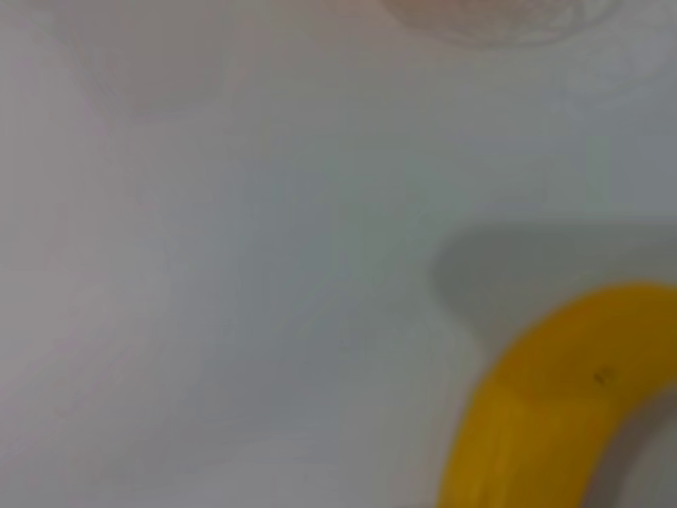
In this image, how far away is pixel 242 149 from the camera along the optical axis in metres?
0.244

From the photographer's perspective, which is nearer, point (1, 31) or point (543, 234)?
point (543, 234)

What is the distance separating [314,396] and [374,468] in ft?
0.097

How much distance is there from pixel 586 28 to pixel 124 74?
182 mm

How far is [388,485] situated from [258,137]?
13.3 cm

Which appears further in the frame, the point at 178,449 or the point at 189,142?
the point at 189,142

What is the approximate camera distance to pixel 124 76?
0.854 feet

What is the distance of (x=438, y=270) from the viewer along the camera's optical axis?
0.220m

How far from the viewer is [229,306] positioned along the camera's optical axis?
22.3 centimetres

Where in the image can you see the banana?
(550, 423)

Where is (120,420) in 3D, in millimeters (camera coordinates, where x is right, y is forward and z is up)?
(-74, 213, -55)

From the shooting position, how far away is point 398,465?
0.200 m

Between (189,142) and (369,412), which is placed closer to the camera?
(369,412)

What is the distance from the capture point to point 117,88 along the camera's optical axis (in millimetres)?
259

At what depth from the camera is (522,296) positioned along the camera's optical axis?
0.214 meters

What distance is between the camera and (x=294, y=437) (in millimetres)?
206

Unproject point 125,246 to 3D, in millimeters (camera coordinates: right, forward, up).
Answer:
(-80, 235, 3)

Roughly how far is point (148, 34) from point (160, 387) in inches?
5.74
